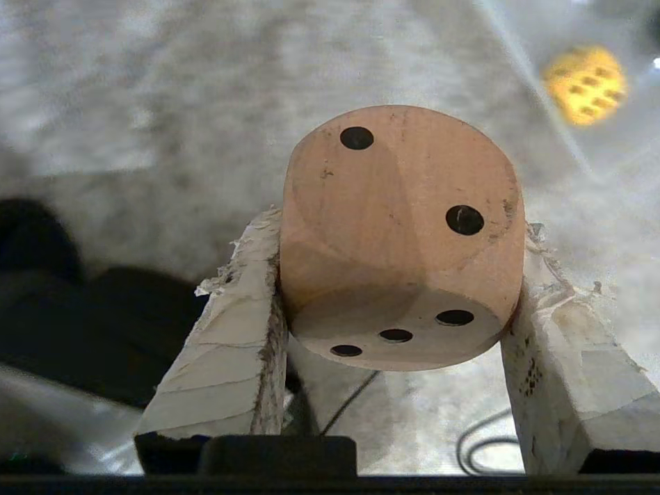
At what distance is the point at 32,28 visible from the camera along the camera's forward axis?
1.287ft

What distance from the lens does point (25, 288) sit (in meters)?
0.301

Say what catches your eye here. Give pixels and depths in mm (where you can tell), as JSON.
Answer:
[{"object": "clear box wall", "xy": [555, 115]}, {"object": "beige die", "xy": [398, 233]}, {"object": "yellow die", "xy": [585, 84], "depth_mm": 355}]

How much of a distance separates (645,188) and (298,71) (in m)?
0.381

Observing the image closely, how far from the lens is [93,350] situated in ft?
0.964

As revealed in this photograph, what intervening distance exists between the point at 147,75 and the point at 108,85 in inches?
1.50

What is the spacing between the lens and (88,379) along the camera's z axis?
27.7cm

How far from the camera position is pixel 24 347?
10.54 inches

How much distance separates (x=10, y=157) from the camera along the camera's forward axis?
0.450 metres

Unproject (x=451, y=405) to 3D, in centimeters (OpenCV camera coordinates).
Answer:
(17.3, 22.4, 62.2)

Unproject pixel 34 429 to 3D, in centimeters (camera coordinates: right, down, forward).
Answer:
(-17.8, 11.0, 27.4)

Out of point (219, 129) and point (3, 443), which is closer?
point (3, 443)

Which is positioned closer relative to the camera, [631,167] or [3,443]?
[3,443]

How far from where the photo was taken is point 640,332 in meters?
0.559

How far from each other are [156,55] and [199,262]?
216 millimetres

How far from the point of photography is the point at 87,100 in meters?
0.421

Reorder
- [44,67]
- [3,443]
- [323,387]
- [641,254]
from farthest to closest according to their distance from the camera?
[323,387] > [641,254] > [44,67] > [3,443]

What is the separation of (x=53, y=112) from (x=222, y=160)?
6.22 inches
